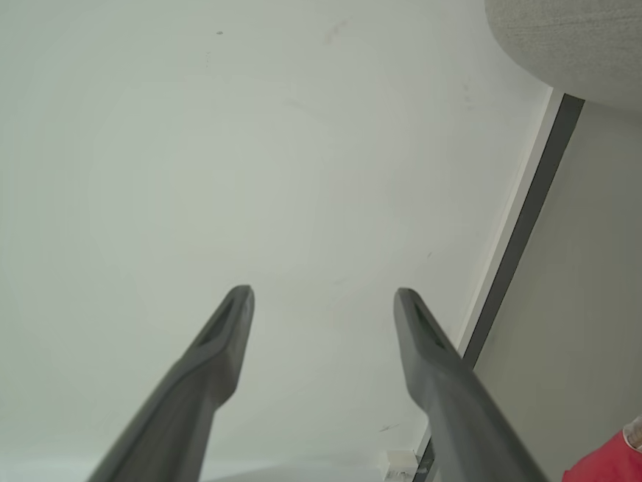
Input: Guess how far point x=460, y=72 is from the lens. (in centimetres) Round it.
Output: That's 58 cm.
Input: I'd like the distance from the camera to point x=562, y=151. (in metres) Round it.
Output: Roughly 0.64 m.
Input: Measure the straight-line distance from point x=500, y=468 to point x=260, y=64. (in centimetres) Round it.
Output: approx 59 cm
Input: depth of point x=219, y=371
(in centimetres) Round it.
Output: The depth is 8 cm.
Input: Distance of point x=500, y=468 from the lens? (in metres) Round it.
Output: The depth is 0.06 m.
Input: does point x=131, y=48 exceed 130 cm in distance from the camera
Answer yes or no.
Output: no
